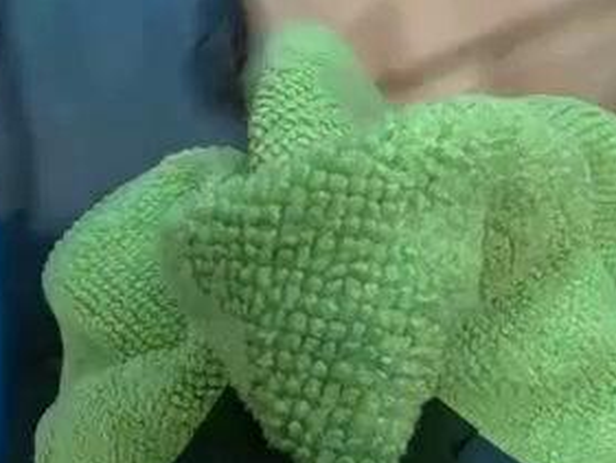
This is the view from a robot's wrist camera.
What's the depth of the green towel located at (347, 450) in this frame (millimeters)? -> Estimated at 75 mm.
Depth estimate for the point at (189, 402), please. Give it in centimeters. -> It's roughly 9.9 cm from the lens.
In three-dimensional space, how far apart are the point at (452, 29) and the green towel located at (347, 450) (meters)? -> Estimated: 0.385 m.
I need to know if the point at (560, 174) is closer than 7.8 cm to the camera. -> Nope.
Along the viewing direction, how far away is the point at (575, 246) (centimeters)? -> 10.8 cm.
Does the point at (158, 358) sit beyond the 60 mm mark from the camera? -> Yep.
